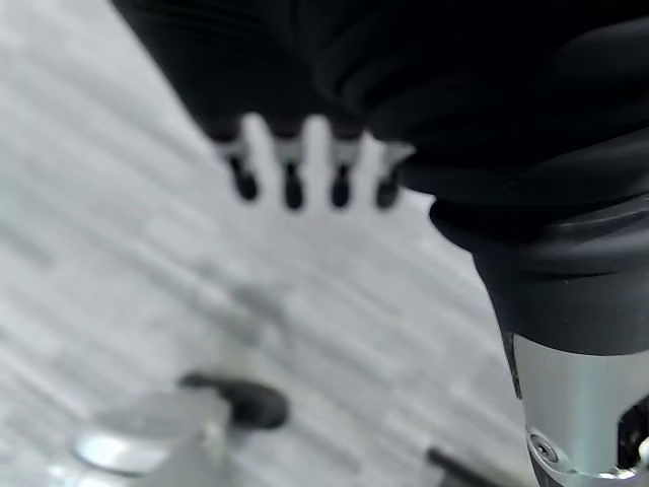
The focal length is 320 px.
Okay, the spot at (x=461, y=367) versus the spot at (x=538, y=236): which one's closer to the camera? Reply in plain English.
The spot at (x=538, y=236) is closer to the camera.

What's the camera's distance to the spot at (x=453, y=193)? Reply in plain English.
Looks like 8.2 centimeters.

Find the distance between the spot at (x=151, y=118) and the camera. Reply in plain English.
Its depth is about 58.4 centimeters.

what depth is the spot at (x=391, y=225) at
Reply in plain English.
Around 60.6 centimeters.

I'm checking: the spot at (x=89, y=309) further than 20 centimeters from the camera?
yes

Report the depth value at the spot at (x=124, y=108). Reply in plain English.
It's 58.1 centimeters away.

